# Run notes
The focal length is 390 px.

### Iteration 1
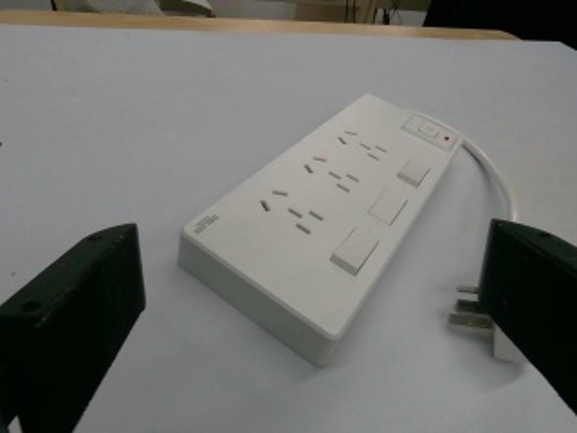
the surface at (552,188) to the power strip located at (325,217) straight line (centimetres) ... 22.6
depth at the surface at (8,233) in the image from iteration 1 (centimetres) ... 18.7

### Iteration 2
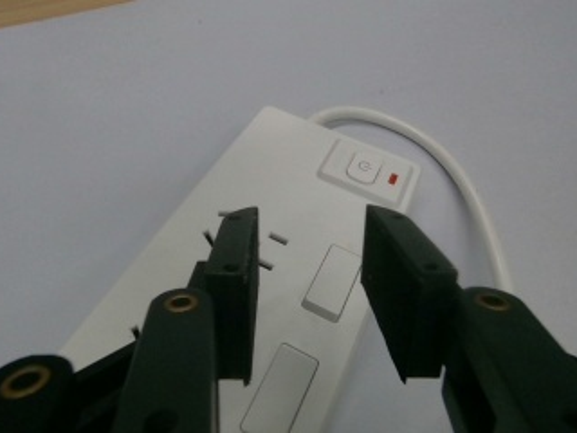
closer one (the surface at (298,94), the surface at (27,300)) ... surface at (27,300)
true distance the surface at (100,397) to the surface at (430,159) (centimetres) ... 20.3
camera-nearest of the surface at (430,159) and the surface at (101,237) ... surface at (101,237)
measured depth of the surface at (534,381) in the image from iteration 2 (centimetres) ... 5.4
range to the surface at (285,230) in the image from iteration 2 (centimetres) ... 15.8

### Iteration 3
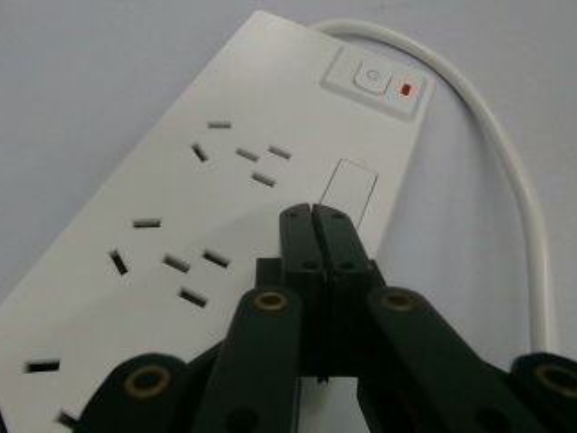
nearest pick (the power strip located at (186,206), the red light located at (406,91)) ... power strip
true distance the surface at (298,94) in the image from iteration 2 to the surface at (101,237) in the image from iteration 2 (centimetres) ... 14.5

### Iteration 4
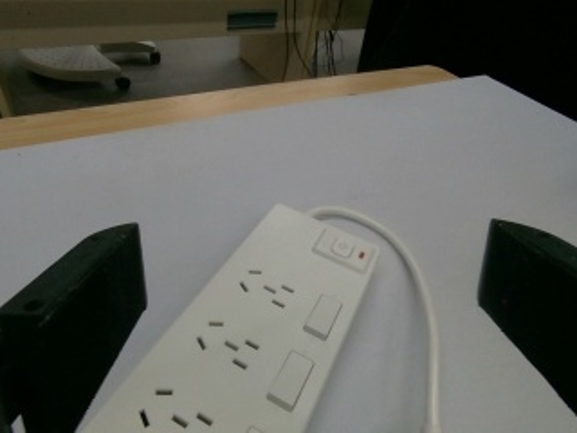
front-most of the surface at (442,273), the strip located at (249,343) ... strip located at (249,343)
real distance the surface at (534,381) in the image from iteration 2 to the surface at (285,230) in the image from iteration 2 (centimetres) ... 11.1
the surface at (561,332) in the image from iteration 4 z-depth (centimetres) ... 7.7
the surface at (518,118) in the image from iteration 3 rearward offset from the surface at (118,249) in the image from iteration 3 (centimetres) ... 8.7
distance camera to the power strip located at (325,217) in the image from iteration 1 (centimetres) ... 20.6
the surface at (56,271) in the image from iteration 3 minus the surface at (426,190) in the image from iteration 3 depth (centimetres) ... -6.2
